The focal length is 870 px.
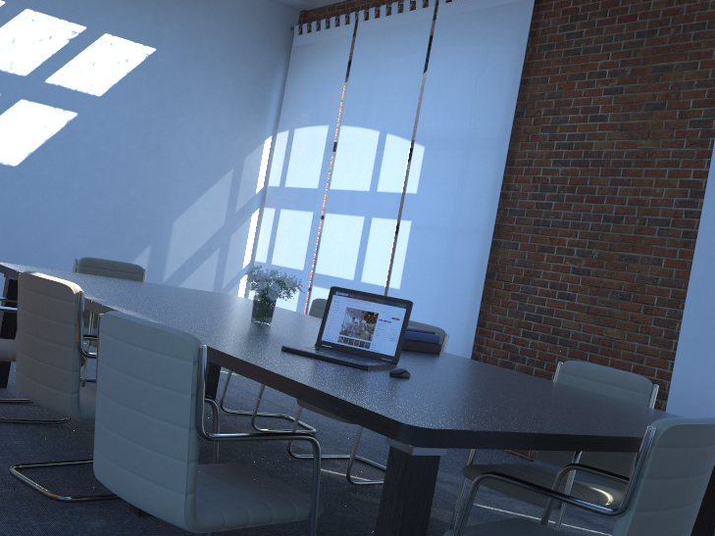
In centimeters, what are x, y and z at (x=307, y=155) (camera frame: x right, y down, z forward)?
(-54, -121, 937)

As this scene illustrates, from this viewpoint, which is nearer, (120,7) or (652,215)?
(652,215)

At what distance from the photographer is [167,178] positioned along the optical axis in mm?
9375

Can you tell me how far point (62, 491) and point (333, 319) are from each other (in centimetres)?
142

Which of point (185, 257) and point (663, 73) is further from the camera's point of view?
point (185, 257)

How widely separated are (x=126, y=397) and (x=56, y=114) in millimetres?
6725

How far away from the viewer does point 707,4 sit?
5.71 meters

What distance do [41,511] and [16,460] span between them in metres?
0.75

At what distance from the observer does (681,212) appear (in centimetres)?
564

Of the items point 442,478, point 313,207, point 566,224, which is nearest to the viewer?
point 442,478

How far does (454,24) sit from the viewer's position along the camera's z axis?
768cm

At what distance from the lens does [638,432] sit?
2.83 metres

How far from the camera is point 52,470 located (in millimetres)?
4089

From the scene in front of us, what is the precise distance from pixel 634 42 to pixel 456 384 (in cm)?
384

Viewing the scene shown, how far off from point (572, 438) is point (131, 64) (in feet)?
24.9

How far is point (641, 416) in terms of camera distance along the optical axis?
3.31 m

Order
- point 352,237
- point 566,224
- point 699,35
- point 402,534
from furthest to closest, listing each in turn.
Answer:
point 352,237 > point 566,224 > point 699,35 > point 402,534

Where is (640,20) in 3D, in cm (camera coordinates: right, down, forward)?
(201, -175, 613)

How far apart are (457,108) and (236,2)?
343 centimetres

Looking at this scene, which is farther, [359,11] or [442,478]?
[359,11]

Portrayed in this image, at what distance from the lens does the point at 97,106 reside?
29.1ft

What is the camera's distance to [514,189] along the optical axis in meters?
6.90

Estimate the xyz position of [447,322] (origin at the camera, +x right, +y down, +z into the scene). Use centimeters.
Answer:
(75, 46, 719)
